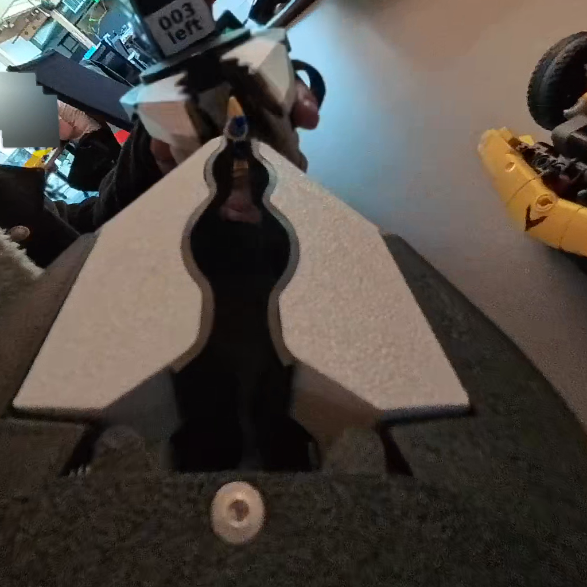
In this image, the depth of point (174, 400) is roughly 7.4 centimeters.
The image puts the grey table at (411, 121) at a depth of 30.5 centimeters.
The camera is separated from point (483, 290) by 20.7 centimeters.
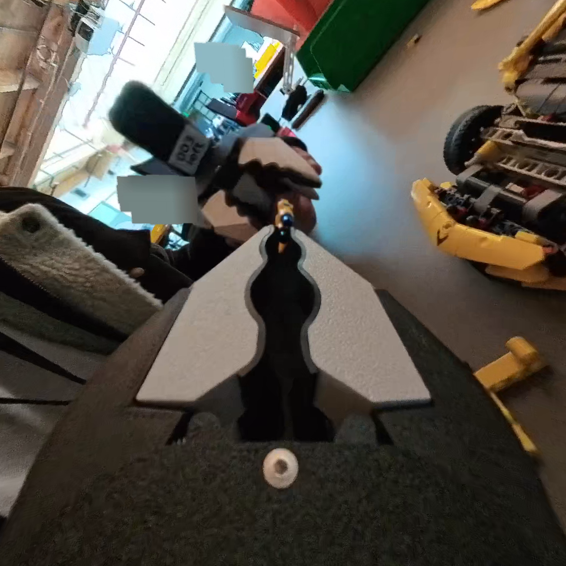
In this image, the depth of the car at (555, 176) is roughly 13.2 centimeters.
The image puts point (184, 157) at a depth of 26.4 centimeters.
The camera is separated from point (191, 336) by 8.1 centimeters.
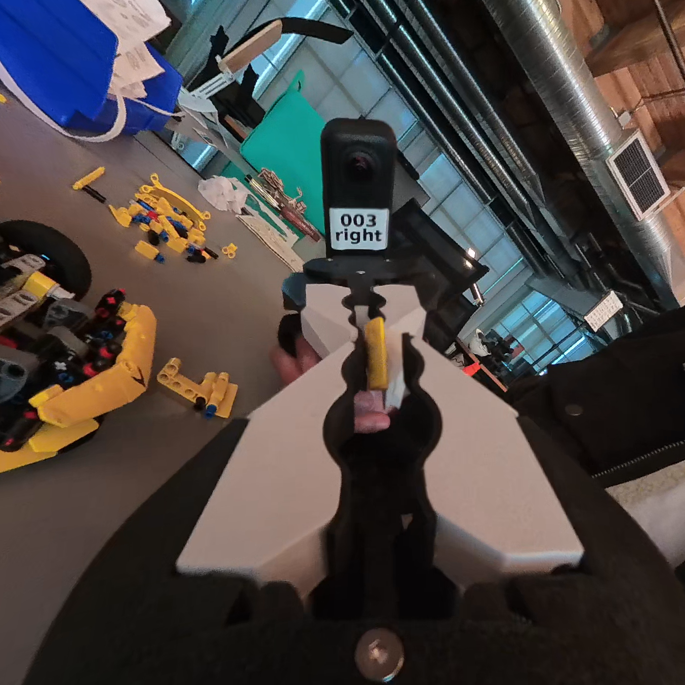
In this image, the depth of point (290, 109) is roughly 132.9 centimeters.
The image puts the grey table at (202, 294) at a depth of 37.9 centimeters.
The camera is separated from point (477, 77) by 473.2 centimeters.
